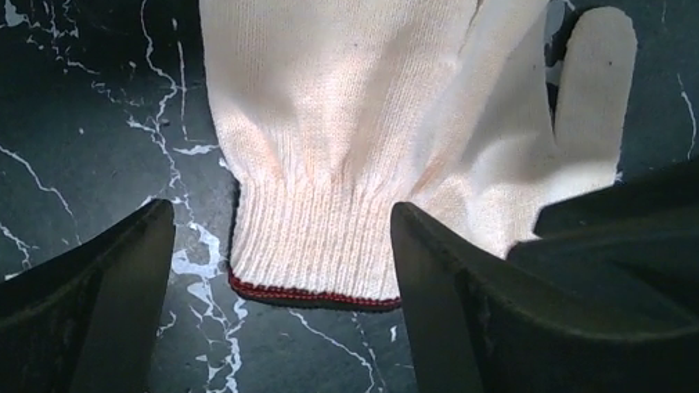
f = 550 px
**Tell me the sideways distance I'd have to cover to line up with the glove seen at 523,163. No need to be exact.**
Right: 10 cm.

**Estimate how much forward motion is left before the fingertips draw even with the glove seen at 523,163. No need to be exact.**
6 cm.

